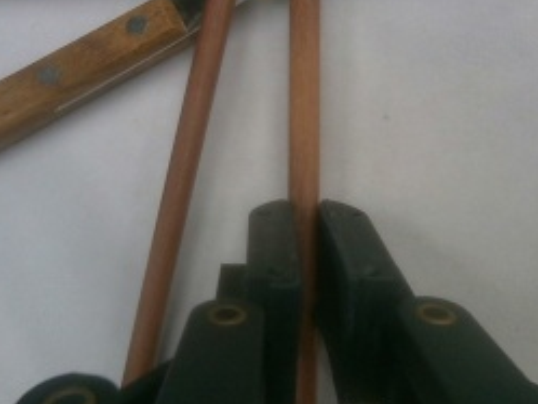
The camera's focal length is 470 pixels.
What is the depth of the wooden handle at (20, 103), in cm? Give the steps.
Actual span ~ 1.5 cm
Edges: (7, 78), (35, 130)
Span in the image = sqrt((35 - 7)**2 + (130 - 78)**2) = 59 px
Depth = focal length * actual span / span in the image = 470 * 1.5 / 59 = 11.9 cm
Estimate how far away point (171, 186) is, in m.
0.102
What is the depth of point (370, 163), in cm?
11.6
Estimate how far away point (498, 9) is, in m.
0.119
